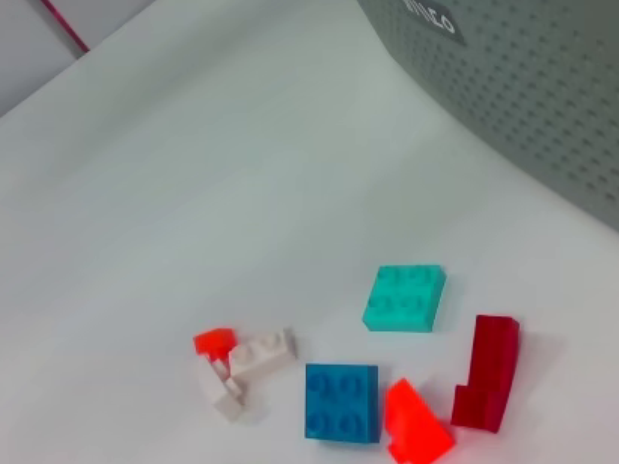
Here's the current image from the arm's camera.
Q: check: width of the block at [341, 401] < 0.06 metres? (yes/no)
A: yes
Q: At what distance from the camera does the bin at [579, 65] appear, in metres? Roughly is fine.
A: 0.30 metres
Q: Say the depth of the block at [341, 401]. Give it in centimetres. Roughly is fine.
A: 38 centimetres
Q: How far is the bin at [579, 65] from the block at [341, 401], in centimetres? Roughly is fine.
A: 17 centimetres
